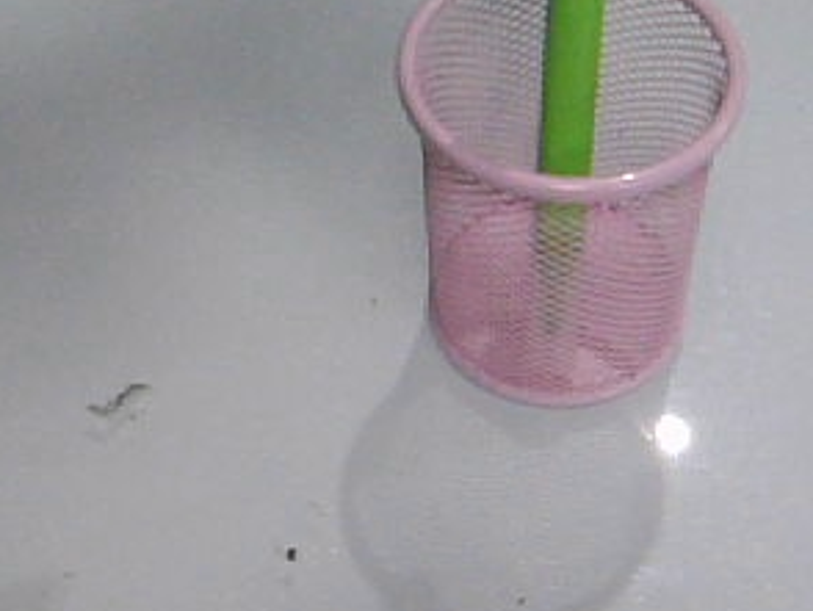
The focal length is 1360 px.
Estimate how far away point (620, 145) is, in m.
0.40
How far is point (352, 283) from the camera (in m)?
0.43
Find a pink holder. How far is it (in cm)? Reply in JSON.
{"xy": [559, 277], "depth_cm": 35.6}
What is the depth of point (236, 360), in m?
0.41
